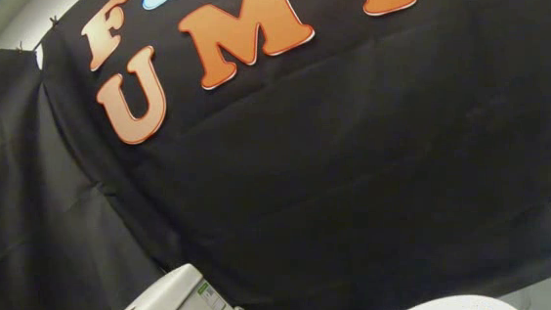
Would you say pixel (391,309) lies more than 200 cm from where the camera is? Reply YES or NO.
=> NO.
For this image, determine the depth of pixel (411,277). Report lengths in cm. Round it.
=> Approx. 98 cm.
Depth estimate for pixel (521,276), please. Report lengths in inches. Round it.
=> Approx. 32 in.
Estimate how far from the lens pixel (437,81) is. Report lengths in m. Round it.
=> Approx. 0.84 m.
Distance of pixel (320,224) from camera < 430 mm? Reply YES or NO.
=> NO.
